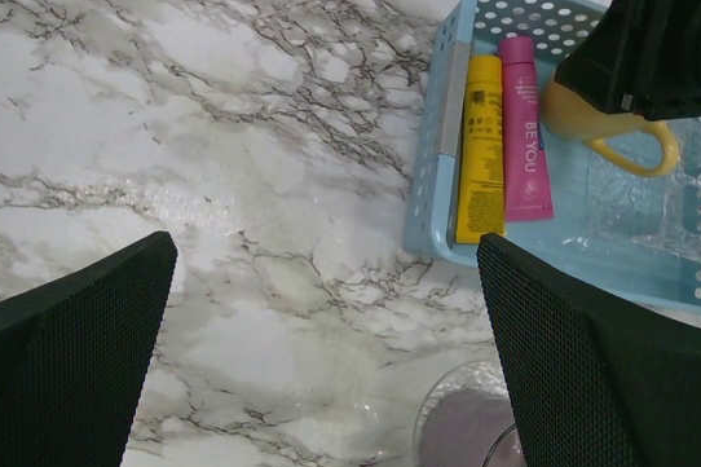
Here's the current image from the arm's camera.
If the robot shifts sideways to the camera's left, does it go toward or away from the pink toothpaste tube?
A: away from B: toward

A

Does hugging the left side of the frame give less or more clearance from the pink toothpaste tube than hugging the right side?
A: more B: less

A

